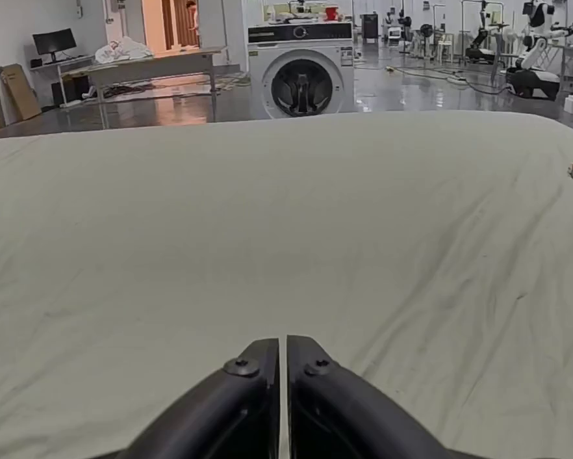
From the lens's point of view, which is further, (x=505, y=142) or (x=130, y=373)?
(x=505, y=142)

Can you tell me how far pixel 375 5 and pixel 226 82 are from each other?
3.95m

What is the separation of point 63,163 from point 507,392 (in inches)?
36.75

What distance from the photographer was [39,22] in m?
4.59

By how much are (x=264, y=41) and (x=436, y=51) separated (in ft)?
20.89

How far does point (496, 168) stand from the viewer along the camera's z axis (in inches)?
23.96

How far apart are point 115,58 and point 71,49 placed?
183.37 inches

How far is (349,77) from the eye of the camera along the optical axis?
191.7 centimetres

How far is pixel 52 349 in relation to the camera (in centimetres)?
30.8

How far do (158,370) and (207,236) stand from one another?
0.21 m

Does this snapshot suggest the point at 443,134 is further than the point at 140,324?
Yes

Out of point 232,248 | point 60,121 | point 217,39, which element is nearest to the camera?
point 232,248

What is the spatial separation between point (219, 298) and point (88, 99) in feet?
20.54

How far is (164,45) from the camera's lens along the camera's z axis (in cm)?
671.1

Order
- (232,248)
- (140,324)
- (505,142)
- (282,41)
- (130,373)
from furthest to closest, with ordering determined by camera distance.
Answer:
(282,41)
(505,142)
(232,248)
(140,324)
(130,373)

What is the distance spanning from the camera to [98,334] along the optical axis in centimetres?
32.8

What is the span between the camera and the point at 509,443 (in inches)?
8.14

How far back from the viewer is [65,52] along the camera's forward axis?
505.7 centimetres

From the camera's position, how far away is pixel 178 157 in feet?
2.49

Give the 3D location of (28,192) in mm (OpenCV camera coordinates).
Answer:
(-528, -59, 638)

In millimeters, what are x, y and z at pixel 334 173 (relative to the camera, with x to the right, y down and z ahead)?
(84, -95, 626)

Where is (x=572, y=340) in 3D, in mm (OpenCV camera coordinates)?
(259, 112, 265)

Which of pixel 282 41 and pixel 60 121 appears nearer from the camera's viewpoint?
pixel 282 41
